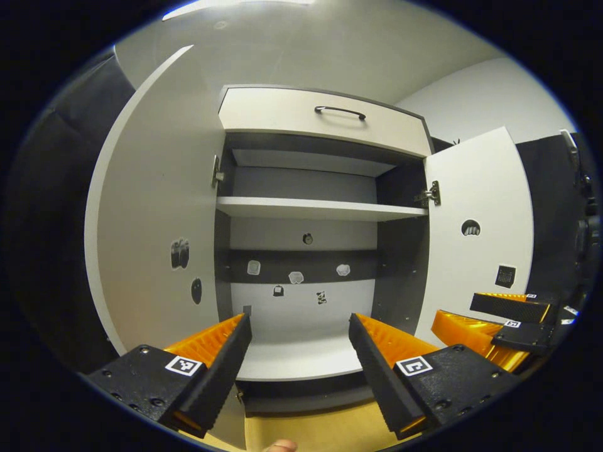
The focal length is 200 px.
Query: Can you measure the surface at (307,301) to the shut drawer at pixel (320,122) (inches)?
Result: 20.1 in.
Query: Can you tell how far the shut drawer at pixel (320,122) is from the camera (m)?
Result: 0.332 m.
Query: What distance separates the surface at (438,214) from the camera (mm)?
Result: 336 mm.
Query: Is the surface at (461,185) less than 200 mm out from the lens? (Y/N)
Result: N.
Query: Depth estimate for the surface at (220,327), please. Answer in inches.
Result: 4.3 in.
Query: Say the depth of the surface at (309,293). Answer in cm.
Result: 54.0 cm.
